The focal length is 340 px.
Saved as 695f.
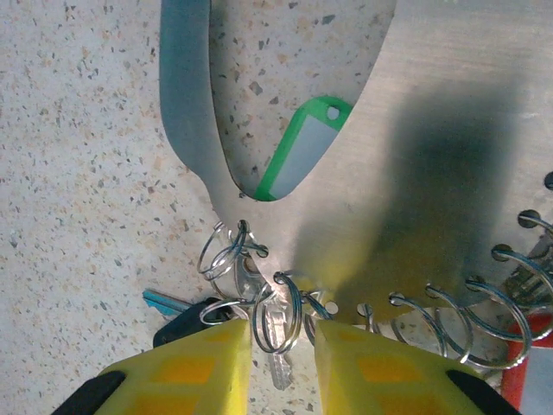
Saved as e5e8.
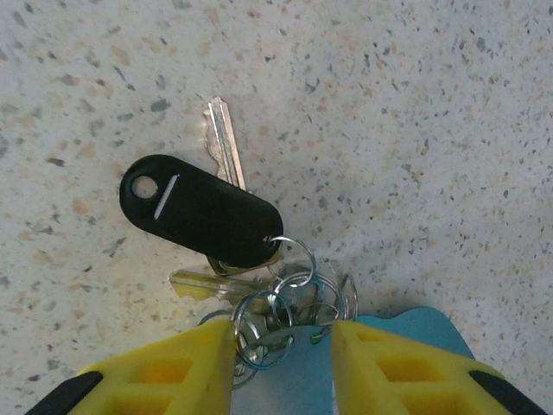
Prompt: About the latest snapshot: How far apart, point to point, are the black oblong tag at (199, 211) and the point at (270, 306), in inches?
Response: About 1.6 in.

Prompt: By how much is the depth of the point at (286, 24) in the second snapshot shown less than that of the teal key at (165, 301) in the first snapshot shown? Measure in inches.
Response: 1.6 in.

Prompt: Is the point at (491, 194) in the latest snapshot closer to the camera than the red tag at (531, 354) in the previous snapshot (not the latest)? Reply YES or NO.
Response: NO.

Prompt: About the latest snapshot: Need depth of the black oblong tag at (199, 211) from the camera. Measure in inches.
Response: About 3.8 in.

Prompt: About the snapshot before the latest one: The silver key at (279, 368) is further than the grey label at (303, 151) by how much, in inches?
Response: About 0.8 in.

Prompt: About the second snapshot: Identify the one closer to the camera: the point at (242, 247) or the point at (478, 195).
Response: The point at (242, 247).

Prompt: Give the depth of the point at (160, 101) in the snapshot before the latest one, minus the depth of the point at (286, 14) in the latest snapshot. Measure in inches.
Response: 0.8 in.

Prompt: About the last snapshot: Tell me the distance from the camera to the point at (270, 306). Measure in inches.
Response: About 4.4 in.

